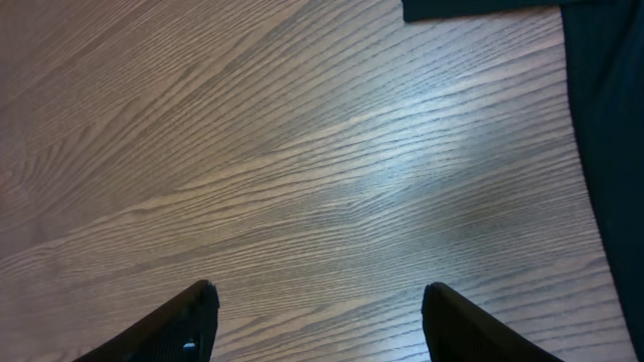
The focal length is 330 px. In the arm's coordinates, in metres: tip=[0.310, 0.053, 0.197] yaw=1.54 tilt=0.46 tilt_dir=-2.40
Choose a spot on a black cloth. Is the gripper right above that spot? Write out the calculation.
Black cloth: pixel (602, 23)
Spot straight below the gripper: (397, 197)
Error right in the image ≈ 0.135 m
Error up in the image ≈ 0.130 m
Image right, in the arm's axes = (cos(yaw), sin(yaw)) = (cos(1.54), sin(1.54)) = (0.031, 1.000)
Image up, in the arm's axes = (-sin(yaw), cos(yaw)) = (-1.000, 0.031)
Move = error right × image right + error up × image up = 0.135 × (0.031, 1.000) + 0.130 × (-1.000, 0.031) = (-0.126, 0.139) m
Goal = tip + move = (0.310, 0.053) + (-0.126, 0.139) = (0.184, 0.192) m
Length of the move = √((-0.126)² + 0.139²) = 0.188 m
Lined up (within 0.02 m)? 0.188 ≥ 0.02, so no
